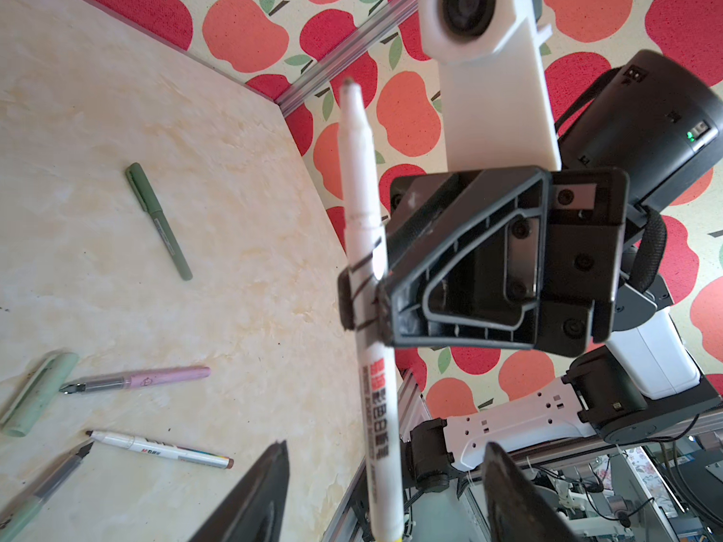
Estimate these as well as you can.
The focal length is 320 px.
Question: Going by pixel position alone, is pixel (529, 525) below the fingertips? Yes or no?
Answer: Yes

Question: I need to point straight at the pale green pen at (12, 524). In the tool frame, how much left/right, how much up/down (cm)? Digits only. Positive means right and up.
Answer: (-22.8, -13.1)

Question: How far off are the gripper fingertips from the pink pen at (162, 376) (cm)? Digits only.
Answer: 30.2

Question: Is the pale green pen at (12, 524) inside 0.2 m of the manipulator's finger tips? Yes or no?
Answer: No

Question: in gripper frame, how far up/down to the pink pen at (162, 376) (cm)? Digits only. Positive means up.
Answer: -13.3

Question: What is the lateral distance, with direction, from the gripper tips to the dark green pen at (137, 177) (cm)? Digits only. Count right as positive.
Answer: -27.6

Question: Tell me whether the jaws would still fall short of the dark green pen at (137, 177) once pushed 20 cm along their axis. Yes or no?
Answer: Yes

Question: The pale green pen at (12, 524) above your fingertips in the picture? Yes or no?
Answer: No

